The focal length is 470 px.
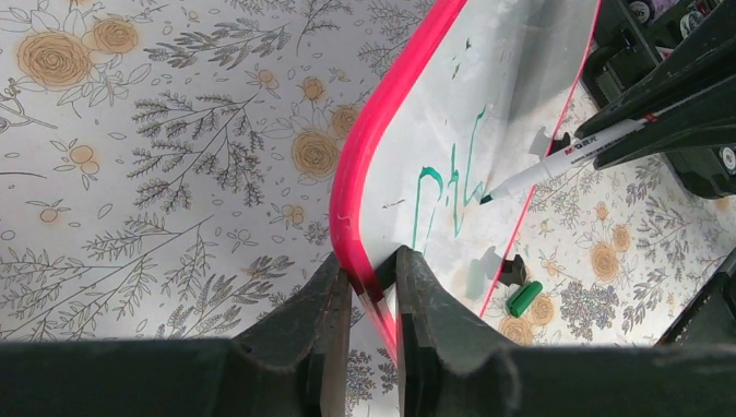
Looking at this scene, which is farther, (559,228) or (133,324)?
(559,228)

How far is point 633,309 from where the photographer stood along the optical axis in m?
0.490

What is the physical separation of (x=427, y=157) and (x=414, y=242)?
0.101ft

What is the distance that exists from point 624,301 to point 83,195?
0.499 meters

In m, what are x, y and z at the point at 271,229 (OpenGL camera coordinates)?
(-0.070, -0.015, -0.344)

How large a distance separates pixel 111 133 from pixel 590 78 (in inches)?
19.19

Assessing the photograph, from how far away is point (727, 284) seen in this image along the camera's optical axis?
559 mm

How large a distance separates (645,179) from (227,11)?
49.0 cm

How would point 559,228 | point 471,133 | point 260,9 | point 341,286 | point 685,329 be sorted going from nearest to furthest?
point 341,286, point 471,133, point 260,9, point 559,228, point 685,329

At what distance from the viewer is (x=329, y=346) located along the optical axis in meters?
0.077

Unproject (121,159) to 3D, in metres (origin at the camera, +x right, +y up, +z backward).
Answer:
(-0.161, 0.032, -0.312)

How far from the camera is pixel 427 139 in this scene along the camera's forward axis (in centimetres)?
13.7

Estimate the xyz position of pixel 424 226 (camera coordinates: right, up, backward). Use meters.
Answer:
(0.020, -0.006, -0.162)

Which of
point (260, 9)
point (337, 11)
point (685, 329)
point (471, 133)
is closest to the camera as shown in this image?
point (471, 133)

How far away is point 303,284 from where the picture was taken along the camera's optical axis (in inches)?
13.59

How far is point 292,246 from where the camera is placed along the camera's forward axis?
1.142 ft

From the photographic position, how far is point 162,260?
310 mm

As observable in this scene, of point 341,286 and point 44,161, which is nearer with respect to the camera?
point 341,286

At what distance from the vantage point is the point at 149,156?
319 mm

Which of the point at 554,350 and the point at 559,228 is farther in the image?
the point at 559,228

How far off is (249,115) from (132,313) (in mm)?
158

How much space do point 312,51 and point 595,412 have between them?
39.0 centimetres

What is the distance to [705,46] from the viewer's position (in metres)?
0.171
